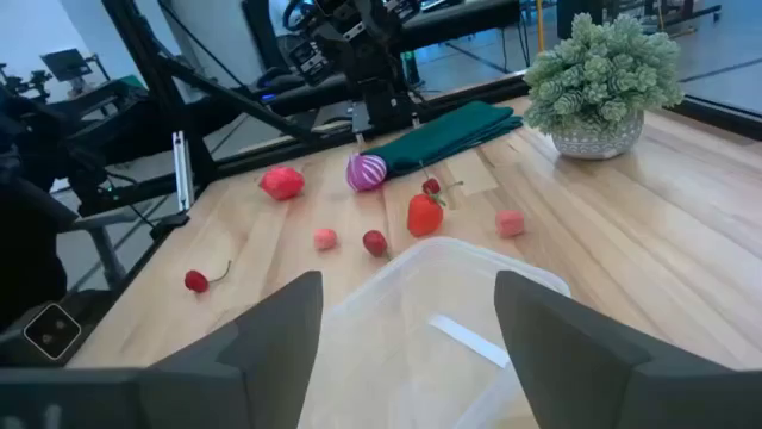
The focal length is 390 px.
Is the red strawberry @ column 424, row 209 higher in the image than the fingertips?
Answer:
yes
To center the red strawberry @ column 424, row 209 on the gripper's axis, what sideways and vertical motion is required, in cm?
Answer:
3.6 right / 7.6 down
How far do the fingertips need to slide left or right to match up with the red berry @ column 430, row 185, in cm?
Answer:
5.3 right
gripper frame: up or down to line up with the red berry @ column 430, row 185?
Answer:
down
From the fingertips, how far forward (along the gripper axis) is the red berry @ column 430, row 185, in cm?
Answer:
37.1
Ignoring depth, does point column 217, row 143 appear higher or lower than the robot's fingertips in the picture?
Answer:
higher
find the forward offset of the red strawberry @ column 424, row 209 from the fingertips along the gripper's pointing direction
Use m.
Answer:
0.280
